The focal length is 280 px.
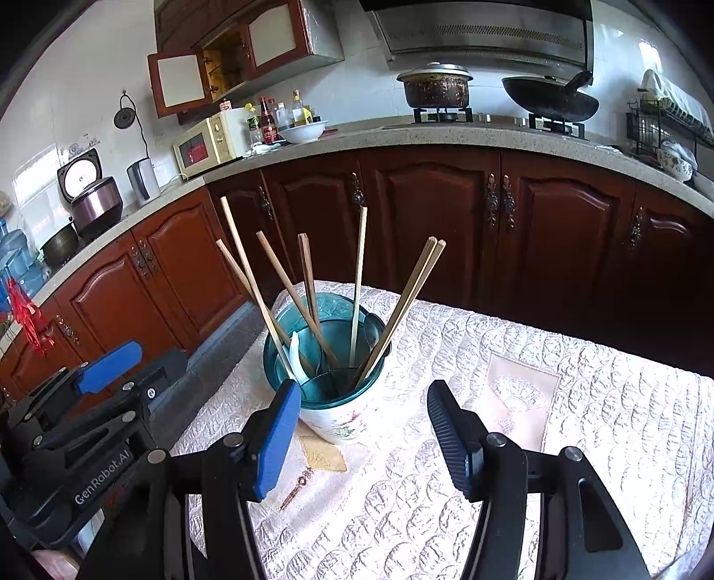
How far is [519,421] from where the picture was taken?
0.280m

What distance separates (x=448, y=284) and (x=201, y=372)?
1.195 metres

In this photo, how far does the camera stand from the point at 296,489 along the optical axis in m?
0.268

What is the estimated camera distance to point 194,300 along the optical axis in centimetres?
115.0

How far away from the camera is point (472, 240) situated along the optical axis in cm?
73.3

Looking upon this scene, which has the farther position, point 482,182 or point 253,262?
point 253,262

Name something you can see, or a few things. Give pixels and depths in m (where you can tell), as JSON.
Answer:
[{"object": "pale quilted cloth", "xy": [610, 424]}, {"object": "white spoon", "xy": [296, 357], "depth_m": 0.261}]

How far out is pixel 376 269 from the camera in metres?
0.970

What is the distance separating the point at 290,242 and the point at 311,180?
306 millimetres

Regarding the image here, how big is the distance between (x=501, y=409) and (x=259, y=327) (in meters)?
1.298

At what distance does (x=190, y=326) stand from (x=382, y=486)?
124.1 cm

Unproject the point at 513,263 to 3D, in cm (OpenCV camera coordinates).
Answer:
(45.2, -16.0, 70.9)

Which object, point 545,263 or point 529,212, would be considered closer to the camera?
point 529,212

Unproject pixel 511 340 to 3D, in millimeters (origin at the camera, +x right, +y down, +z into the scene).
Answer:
(198, 30, 323)

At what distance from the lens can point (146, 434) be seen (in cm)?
7.9

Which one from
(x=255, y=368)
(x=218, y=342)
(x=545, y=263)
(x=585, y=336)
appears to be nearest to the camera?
(x=255, y=368)

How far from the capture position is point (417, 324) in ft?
1.266

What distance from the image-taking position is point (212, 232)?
115.1 cm
